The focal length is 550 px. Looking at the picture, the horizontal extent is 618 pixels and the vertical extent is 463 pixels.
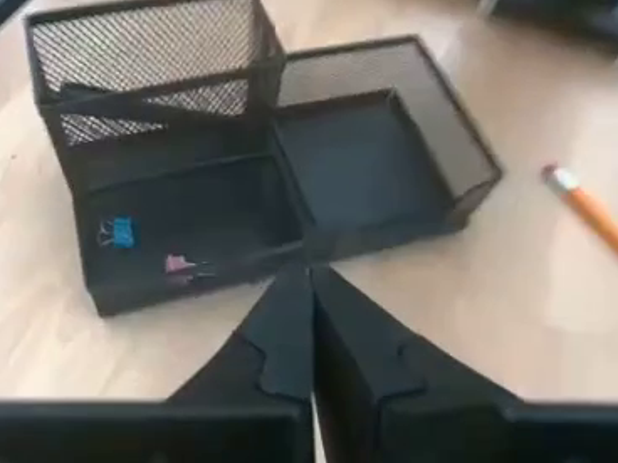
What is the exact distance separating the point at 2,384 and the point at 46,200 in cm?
9.9

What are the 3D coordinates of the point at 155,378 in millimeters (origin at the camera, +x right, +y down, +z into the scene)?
(-72, 69, 249)

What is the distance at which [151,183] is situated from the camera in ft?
0.926

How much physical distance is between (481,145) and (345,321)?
0.223m

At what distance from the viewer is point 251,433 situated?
0.035m

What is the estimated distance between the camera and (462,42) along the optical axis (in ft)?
1.307

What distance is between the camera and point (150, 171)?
0.281 m

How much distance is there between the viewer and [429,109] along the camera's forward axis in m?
0.317

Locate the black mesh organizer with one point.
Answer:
[249, 165]

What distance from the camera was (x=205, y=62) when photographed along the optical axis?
0.849 feet

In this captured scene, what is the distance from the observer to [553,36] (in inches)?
16.45

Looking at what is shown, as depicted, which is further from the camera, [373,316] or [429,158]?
[429,158]

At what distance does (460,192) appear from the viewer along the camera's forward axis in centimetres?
29.6

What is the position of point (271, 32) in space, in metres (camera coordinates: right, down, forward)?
(-0.017, -0.085, 0.230)

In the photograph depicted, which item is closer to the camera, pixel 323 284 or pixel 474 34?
pixel 323 284

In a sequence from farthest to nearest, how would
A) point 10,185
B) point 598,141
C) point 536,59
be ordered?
point 536,59
point 598,141
point 10,185

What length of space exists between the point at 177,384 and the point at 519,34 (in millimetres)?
346

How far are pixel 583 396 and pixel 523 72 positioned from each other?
220mm
